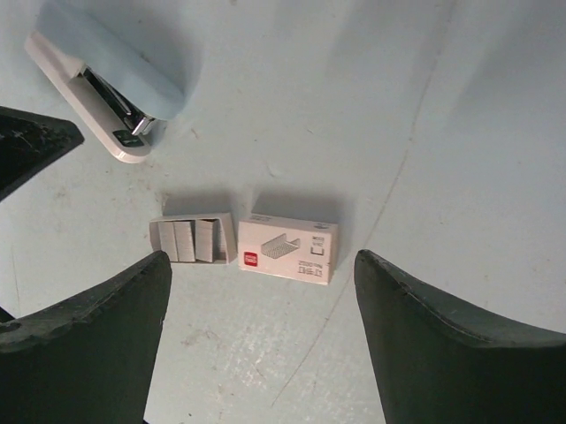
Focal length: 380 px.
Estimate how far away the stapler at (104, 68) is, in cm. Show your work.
Physical span ≈ 5.0 cm
Endpoints: (72, 106), (126, 44)
Span in pixels = √((126 - 72)² + (106 - 44)²) = 82 px
Depth = focal length · physical span / span in pixels = 380 · 5.0 / 82 = 23.2 cm
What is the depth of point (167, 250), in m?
0.248
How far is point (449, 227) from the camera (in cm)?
19.2
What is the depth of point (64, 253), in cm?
30.7
